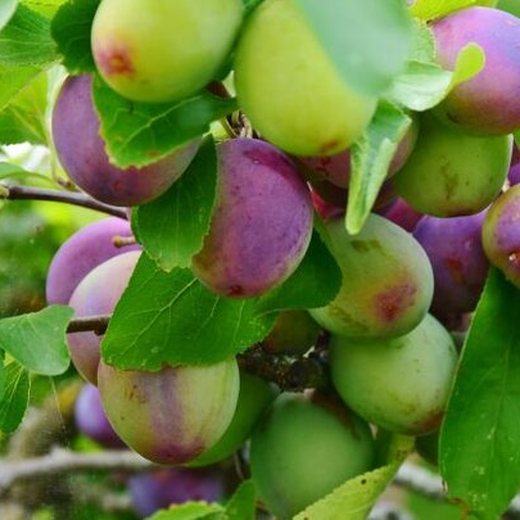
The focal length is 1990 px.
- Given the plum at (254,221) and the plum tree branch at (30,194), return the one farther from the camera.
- the plum tree branch
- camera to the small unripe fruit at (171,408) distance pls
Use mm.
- roughly 558 millimeters
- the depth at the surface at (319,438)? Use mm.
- roughly 624 millimeters
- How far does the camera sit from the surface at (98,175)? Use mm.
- roughly 505 millimeters
